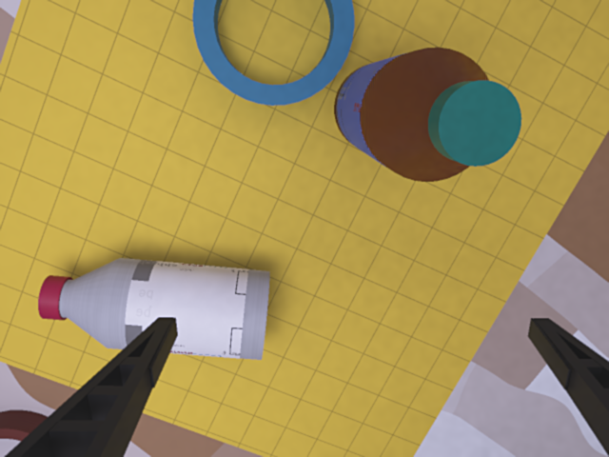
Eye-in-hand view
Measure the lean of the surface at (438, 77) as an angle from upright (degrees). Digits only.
25
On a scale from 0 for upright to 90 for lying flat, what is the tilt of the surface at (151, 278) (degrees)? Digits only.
31
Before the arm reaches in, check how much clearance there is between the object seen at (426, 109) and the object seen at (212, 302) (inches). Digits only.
4.1
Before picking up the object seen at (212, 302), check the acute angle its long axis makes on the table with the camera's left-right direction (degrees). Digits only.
7
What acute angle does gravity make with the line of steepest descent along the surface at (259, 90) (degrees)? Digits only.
90
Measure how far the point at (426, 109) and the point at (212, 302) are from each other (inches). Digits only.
7.7
